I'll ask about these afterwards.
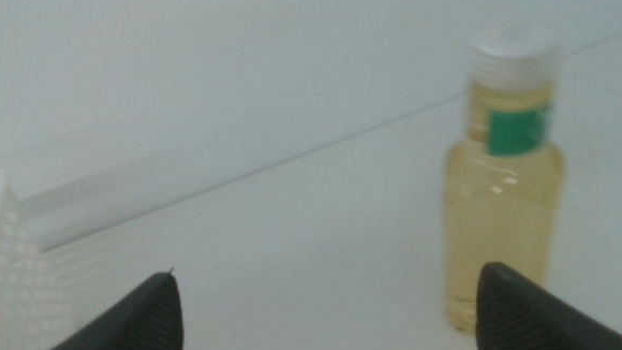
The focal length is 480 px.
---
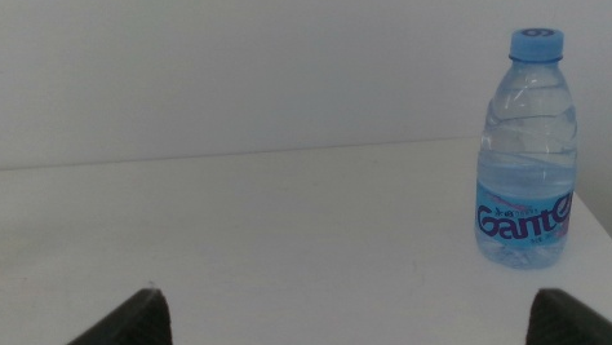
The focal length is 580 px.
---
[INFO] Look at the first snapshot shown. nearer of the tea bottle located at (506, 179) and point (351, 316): the tea bottle located at (506, 179)
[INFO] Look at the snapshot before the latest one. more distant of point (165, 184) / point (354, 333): point (165, 184)
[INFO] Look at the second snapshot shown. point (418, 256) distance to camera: 43 cm
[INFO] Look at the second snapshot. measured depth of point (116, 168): 62 cm
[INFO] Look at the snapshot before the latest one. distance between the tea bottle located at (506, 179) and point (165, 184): 35 cm
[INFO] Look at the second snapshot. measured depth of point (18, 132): 62 cm
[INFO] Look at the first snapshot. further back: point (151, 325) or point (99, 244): point (99, 244)
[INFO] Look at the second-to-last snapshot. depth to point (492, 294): 11 cm
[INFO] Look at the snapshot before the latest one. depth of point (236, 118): 48 cm
